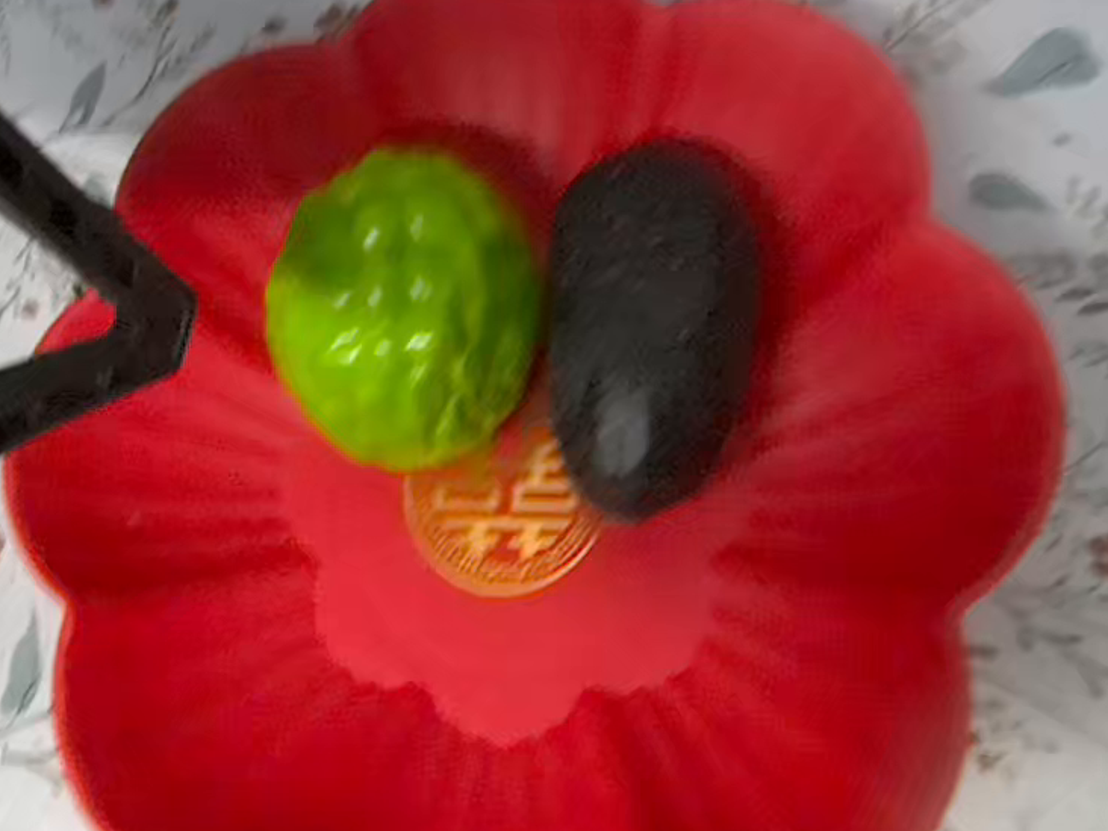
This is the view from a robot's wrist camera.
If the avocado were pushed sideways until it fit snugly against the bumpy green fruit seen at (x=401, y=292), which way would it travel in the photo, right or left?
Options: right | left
left
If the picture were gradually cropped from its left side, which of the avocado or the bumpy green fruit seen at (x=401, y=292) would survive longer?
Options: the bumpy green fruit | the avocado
the avocado
